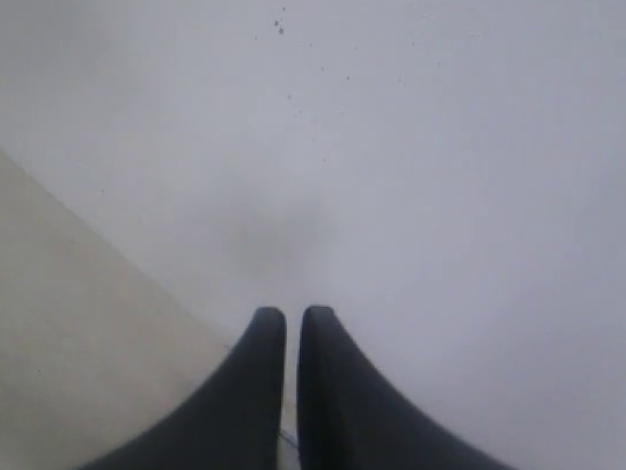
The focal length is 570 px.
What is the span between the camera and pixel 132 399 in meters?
0.50

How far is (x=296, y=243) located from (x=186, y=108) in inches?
8.55

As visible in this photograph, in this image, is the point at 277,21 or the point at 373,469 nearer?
the point at 373,469

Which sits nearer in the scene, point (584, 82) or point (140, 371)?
point (140, 371)

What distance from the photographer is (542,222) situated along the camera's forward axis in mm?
715

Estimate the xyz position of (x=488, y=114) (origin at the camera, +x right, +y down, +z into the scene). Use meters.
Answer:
(0.199, -0.137, 0.649)

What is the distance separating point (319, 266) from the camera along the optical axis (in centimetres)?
74.4

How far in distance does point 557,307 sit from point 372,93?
0.39m

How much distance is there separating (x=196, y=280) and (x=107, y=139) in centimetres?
20.7

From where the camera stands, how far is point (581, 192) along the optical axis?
70.4cm

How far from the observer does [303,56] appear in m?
0.61

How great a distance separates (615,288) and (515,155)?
10.31 inches

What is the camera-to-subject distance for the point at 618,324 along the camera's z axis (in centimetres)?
81.3

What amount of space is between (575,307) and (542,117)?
0.28 meters

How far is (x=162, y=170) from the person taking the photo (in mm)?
643

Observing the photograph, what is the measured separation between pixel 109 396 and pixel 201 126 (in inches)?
11.76

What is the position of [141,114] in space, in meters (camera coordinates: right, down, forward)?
(-0.185, -0.131, 0.609)

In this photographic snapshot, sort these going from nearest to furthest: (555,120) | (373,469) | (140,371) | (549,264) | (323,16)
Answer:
(373,469)
(140,371)
(323,16)
(555,120)
(549,264)

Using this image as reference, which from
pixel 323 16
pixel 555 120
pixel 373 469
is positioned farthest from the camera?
pixel 555 120

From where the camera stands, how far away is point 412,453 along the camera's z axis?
0.213 ft

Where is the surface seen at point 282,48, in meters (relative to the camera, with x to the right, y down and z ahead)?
(-0.032, -0.200, 0.606)

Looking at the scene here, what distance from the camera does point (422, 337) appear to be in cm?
81.5
